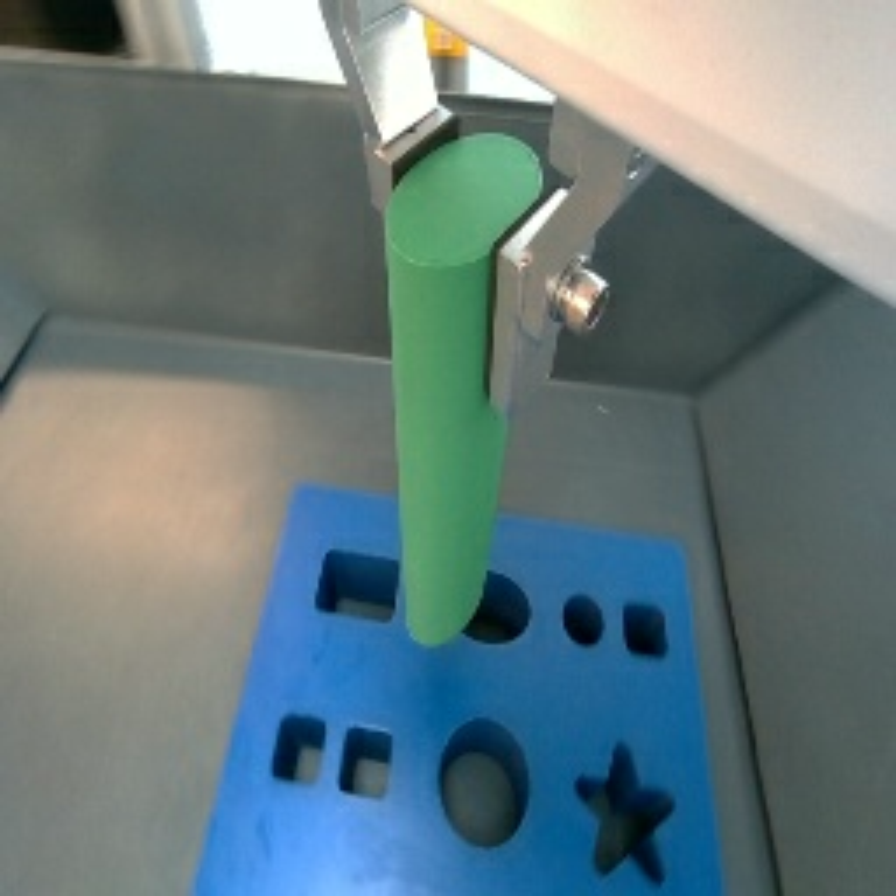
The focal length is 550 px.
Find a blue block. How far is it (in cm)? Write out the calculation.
Location: (348, 729)
Opposite edges: (246, 691), (698, 691)
Span in the image = 698 - 246 = 452 px
True span ~ 22.7 cm
Distance from the camera = focal length * true span / span in the image = 550 * 22.7 / 452 = 27.6 cm
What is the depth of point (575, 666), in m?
0.280
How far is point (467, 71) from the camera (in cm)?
37.5
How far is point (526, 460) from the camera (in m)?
0.399
